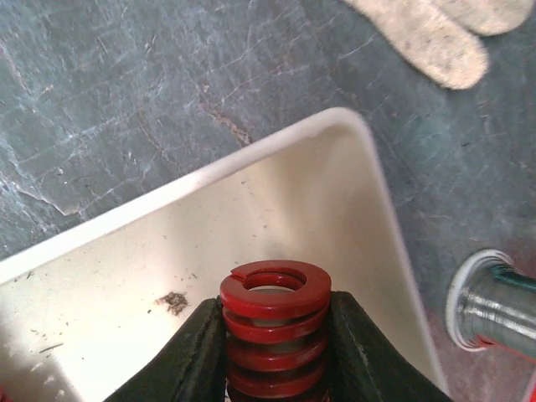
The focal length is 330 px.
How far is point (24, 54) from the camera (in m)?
0.100
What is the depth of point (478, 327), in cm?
18.1
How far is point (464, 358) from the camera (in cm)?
19.9
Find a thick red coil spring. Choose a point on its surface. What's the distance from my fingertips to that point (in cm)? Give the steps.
Where the fingertips would meet: at (268, 311), depth ≈ 9.6 cm
Thick red coil spring: at (276, 345), depth ≈ 7.7 cm
Forward = object depth - fingertip depth = 7.7 - 9.6 = -1.9 cm
Right of the fingertips ≈ 0.2 cm
Down from the fingertips ≈ 0.2 cm
Total distance = sqrt(forward^2 + right^2 + down^2) = sqrt((-1.9)^2 + 0.2^2 + 0.2^2) = 1.9 cm
